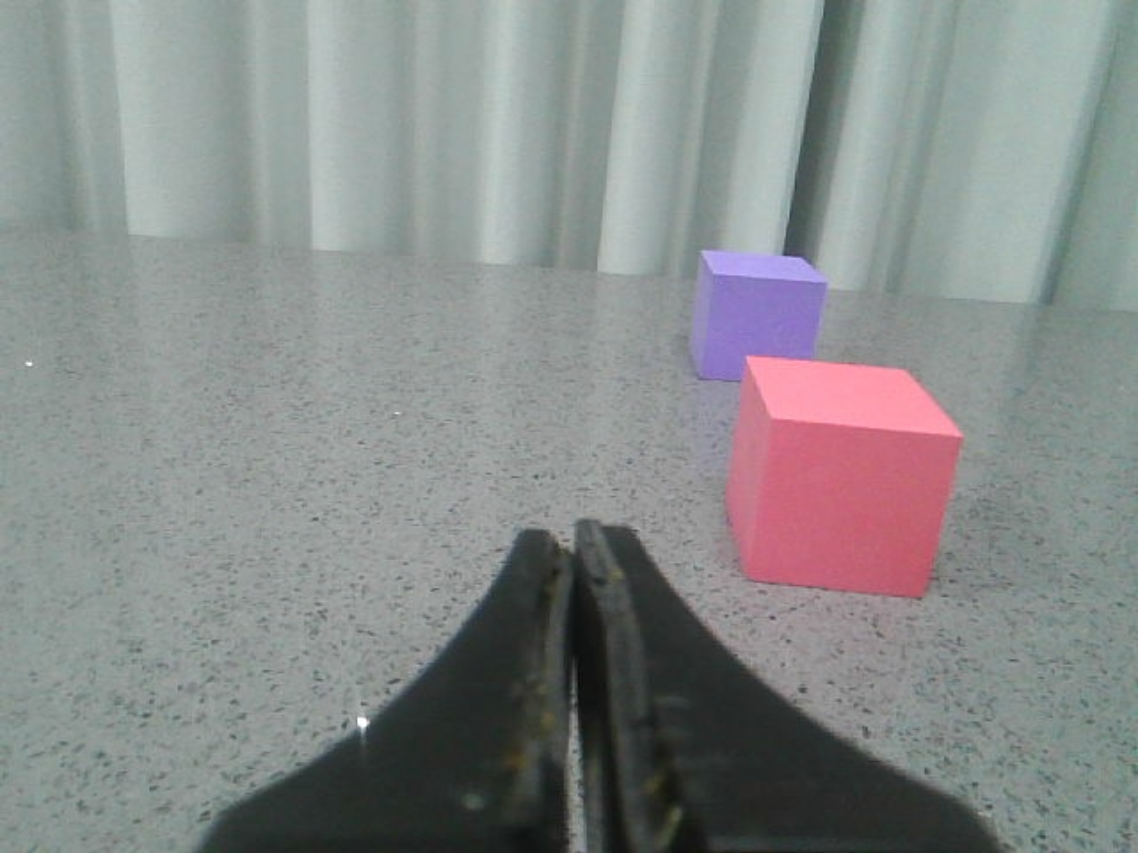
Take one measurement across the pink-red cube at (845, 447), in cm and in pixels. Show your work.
Real span ≈ 8.2 cm
Opposite edges: (830, 586), (855, 364)
Apparent span = √((855 − 830)² + (586 − 364)²) = 223 px
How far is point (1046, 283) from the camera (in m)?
0.720
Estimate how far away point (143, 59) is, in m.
0.644
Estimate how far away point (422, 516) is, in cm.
31.8
